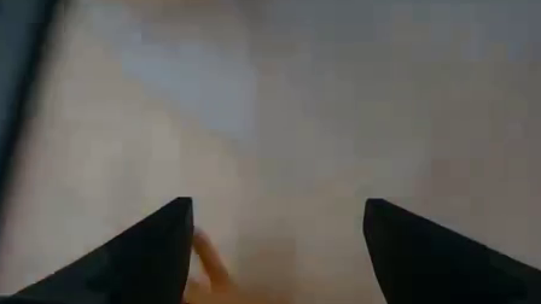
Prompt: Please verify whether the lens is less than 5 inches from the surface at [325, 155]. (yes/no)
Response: no

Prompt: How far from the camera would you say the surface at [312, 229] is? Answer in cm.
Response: 26.3

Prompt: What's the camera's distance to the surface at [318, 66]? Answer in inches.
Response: 11.9

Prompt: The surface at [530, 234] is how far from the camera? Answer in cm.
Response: 21.9

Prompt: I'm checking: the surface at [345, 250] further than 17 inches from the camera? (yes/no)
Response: no

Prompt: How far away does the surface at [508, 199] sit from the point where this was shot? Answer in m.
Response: 0.229

